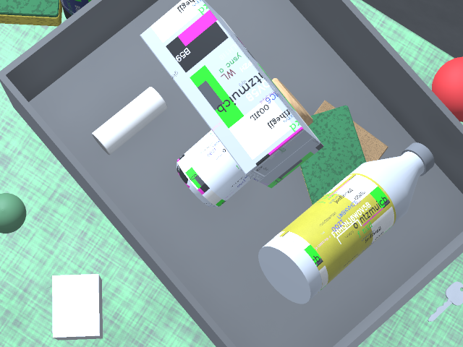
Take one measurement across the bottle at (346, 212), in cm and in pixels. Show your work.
Real size ≈ 6.0 cm
Edges: (328, 192), (373, 242)
Size in pixels = sqrt((373 - 328)^2 + (242 - 192)^2) = 67 px
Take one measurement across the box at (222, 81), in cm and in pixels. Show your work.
Real size ≈ 18.3 cm
Edges: (167, 12), (293, 171)
Size in pixels = sqrt((293 - 167)^2 + (171 - 12)^2) = 203 px
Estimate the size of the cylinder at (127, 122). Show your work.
Real size ≈ 7.8 cm
Edges: (99, 145), (160, 96)
Size in pixels = sqrt((160 - 99)^2 + (145 - 96)^2) = 78 px
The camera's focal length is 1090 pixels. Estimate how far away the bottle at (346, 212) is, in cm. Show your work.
Distance = focal length * real size / size in pixels = 1090 * 6.0 / 67 = 97.6 cm
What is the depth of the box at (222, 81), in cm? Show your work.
Distance = focal length * real size / size in pixels = 1090 * 18.3 / 203 = 98.3 cm
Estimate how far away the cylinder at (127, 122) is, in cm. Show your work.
Distance = focal length * real size / size in pixels = 1090 * 7.8 / 78 = 109.0 cm
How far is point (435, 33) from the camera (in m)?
2.003
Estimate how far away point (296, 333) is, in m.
1.087
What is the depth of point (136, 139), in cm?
111.6
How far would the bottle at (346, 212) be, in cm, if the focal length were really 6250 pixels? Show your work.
Distance = focal length * real size / size in pixels = 6250 * 6.0 / 67 = 559.7 cm
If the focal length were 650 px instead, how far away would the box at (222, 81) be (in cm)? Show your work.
Distance = focal length * real size / size in pixels = 650 * 18.3 / 203 = 58.6 cm
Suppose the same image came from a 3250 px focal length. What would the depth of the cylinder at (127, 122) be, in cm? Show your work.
Distance = focal length * real size / size in pixels = 3250 * 7.8 / 78 = 325.0 cm
